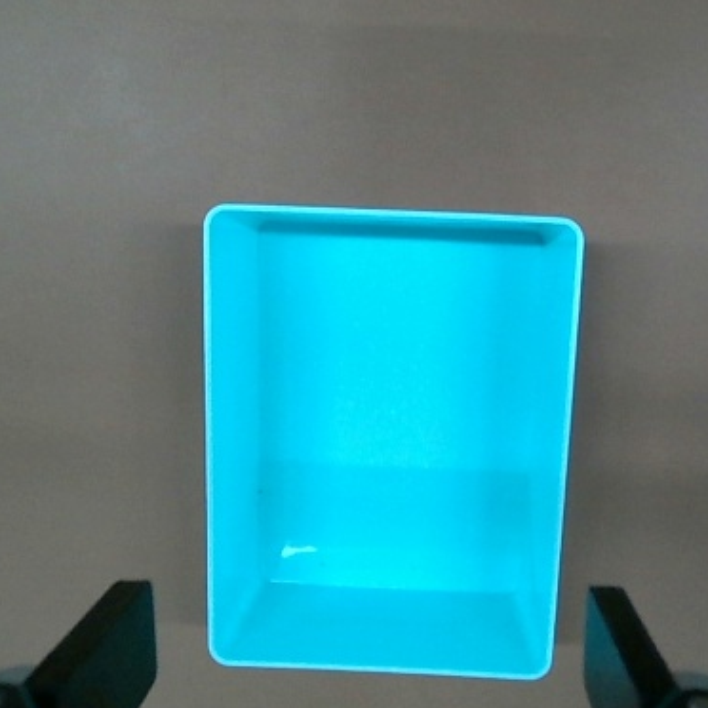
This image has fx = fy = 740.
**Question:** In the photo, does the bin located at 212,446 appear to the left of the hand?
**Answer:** Yes

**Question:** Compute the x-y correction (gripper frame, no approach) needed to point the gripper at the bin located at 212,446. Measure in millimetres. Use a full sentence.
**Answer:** Move the gripper 122 millimetres to the left and 47 millimetres down.

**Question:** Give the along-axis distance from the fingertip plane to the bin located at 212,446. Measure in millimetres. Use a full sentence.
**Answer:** Depth-wise, along the approach, the bin located at 212,446 lies in front of the fingers by 303 millimetres.

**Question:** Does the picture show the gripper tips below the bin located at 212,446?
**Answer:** Yes.

